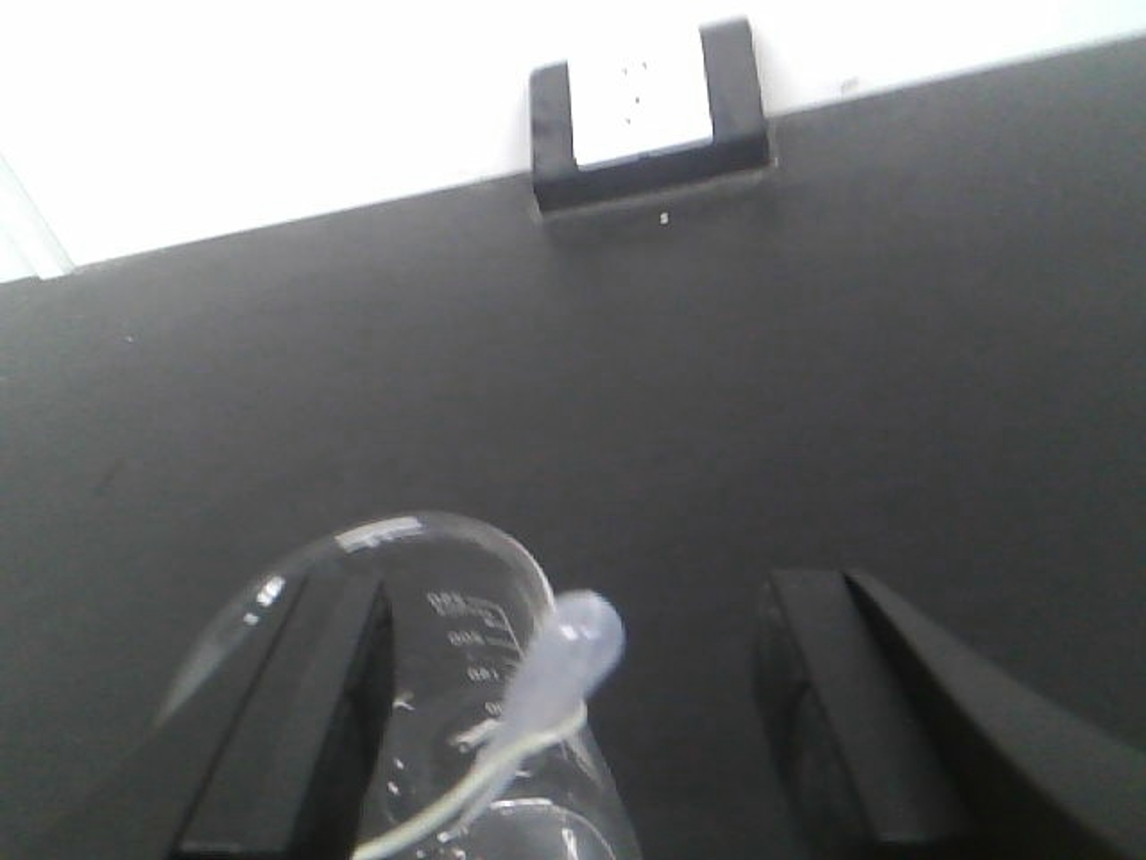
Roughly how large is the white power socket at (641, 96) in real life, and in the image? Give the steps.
True size ≈ 8.5 cm
Edge pixels: (572, 112), (706, 82)
Apparent size = √((706 - 572)² + (112 - 82)²) = 137 px
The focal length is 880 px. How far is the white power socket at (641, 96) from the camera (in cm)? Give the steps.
Distance = focal length × true size / apparent size = 880 × 8.5 / 137 = 54.6 cm
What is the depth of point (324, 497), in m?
0.386
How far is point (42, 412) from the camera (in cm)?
52.9
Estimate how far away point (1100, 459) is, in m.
0.289
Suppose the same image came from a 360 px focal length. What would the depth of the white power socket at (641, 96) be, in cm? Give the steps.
Distance = focal length × true size / apparent size = 360 × 8.5 / 137 = 22.3 cm
